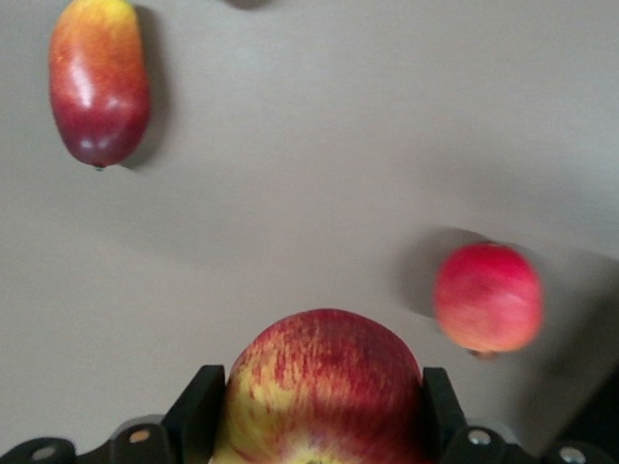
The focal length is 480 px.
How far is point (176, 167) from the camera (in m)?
0.385
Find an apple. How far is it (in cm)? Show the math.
Pixel: (318, 414)
Edges: (223, 410), (420, 410)
Apparent span = 420 − 223 = 197 px
Actual span ≈ 5.7 cm
Depth = focal length × actual span / apparent span = 480 × 5.7 / 197 = 13.9 cm
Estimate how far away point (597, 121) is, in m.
0.349
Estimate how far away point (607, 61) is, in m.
0.339
